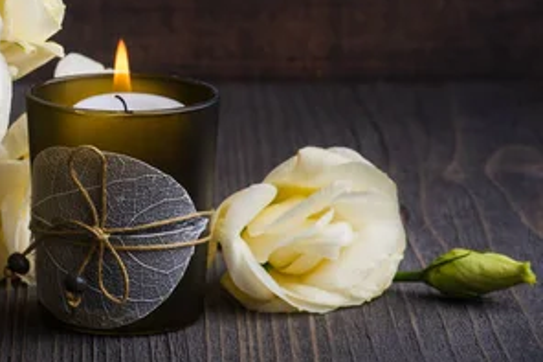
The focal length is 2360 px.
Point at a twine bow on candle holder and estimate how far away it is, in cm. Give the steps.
Position in the image: (101, 236)
Edges: (10, 258), (211, 232)
Span in the image = √((211 − 10)² + (258 − 232)²) = 203 px
Real span ≈ 7.0 cm
Depth = focal length × real span / span in the image = 2360 × 7.0 / 203 = 81.4 cm
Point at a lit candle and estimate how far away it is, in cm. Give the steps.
Position in the image: (125, 92)
Edges: (76, 103), (182, 103)
Span in the image = 182 − 76 = 106 px
Real span ≈ 3.8 cm
Depth = focal length × real span / span in the image = 2360 × 3.8 / 106 = 84.6 cm
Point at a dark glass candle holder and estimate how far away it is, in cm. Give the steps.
Position in the image: (147, 146)
Edges: (109, 74), (180, 328)
Span in the image = √((180 − 109)² + (328 − 74)²) = 264 px
Real span ≈ 9.1 cm
Depth = focal length × real span / span in the image = 2360 × 9.1 / 264 = 81.3 cm
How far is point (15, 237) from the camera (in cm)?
86.8
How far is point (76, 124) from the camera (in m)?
0.813
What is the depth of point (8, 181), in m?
0.865
